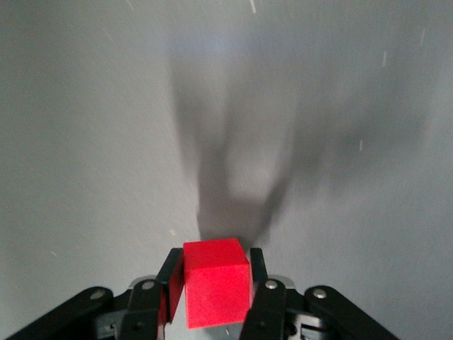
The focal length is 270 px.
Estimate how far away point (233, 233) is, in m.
0.191
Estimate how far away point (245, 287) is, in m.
0.138
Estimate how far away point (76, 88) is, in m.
0.169
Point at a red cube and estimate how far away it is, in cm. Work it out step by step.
Position in the image: (216, 263)
Edge pixels: (215, 240), (219, 325)
Size in pixels = sqrt((219 - 215)^2 + (325 - 240)^2) = 85 px
True size: about 4.4 cm
Depth = focal length * true size / size in pixels = 270 * 4.4 / 85 = 14.0 cm
